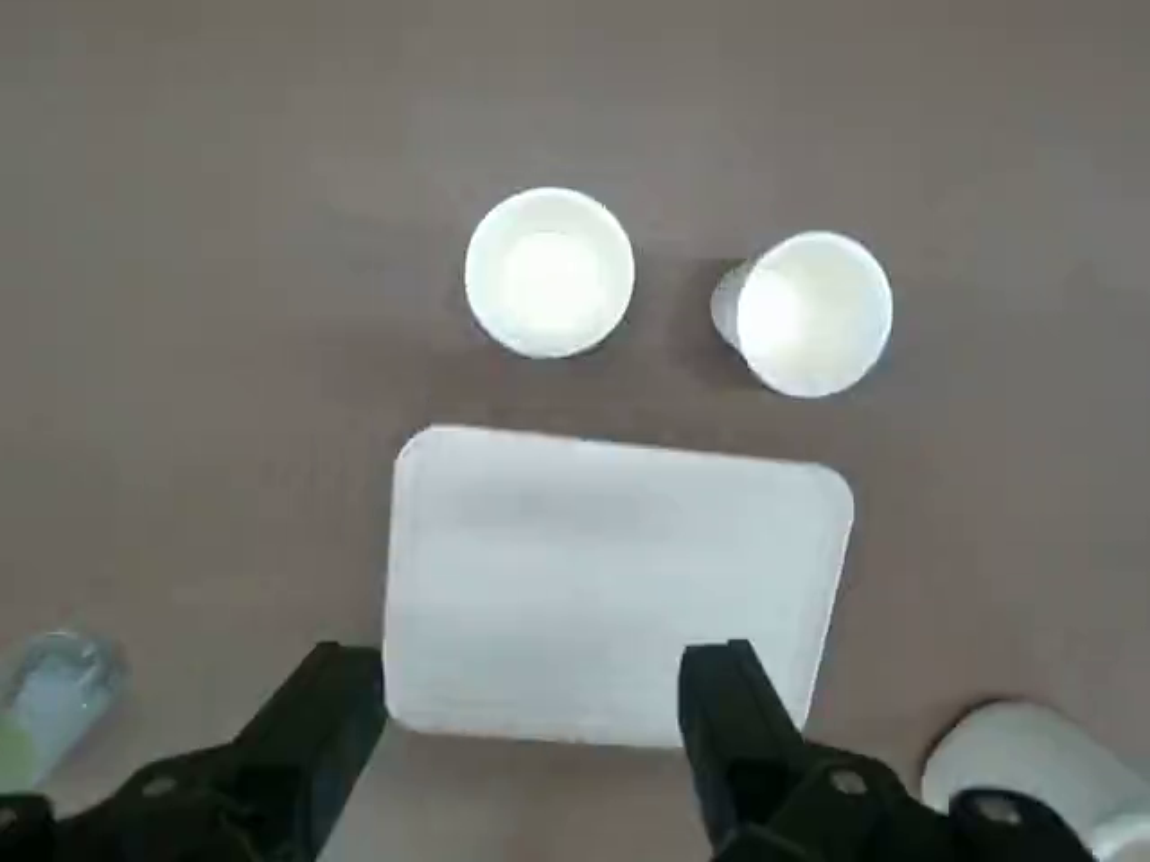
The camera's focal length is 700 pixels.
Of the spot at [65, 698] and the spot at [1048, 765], the spot at [1048, 765] is higher.
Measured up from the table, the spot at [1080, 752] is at 67 mm.
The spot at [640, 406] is 0 mm above the table.
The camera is 444 mm above the table.
